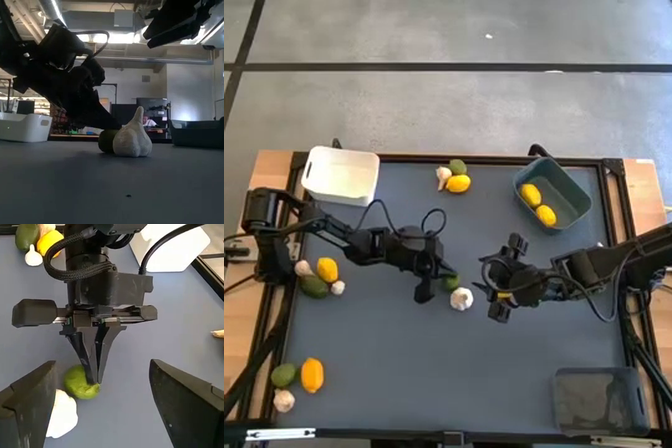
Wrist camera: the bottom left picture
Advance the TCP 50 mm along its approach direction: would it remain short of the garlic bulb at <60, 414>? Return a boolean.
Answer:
true
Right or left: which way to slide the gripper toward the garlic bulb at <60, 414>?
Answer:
left
